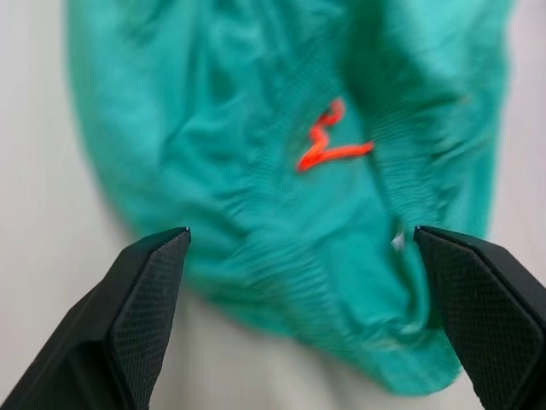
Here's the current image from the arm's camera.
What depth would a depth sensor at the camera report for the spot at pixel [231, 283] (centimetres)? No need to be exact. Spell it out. twelve centimetres
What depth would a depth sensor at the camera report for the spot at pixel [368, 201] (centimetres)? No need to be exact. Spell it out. sixteen centimetres
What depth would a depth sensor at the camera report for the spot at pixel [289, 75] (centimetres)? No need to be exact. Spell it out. sixteen centimetres
